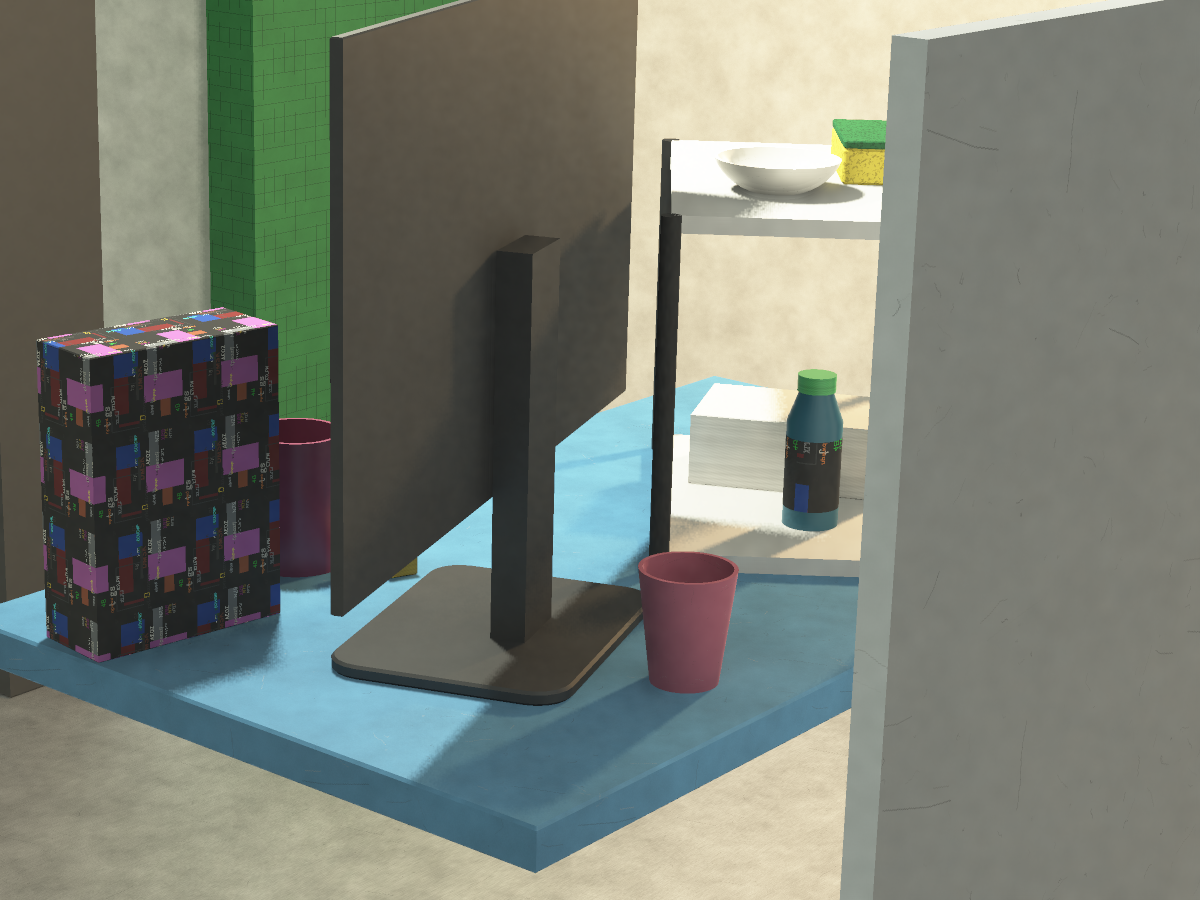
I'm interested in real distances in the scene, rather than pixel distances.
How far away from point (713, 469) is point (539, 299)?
1.417ft

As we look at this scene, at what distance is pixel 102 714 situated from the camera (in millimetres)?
3425

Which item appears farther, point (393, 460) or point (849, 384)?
point (849, 384)

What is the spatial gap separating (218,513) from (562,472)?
0.46 metres

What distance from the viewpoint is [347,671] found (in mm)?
1700

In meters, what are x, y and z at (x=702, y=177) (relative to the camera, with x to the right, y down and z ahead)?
(0.080, -0.212, 1.996)

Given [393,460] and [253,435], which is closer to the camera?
[393,460]

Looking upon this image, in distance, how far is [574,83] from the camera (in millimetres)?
1793

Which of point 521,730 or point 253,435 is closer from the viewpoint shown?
point 521,730

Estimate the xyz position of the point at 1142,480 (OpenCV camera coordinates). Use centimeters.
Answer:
(31.6, 1.8, 149.4)

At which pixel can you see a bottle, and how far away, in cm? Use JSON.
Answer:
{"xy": [813, 454], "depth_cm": 196.7}

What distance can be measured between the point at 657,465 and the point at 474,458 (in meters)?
0.25

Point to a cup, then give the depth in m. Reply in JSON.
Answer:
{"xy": [686, 618], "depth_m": 1.671}

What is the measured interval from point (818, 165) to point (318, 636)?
1.771 feet

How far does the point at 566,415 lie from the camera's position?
6.112 ft

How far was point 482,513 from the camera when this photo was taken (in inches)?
80.60

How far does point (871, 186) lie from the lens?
1980mm

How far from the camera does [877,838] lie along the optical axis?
132.4 cm

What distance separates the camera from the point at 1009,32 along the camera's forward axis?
126.6 centimetres
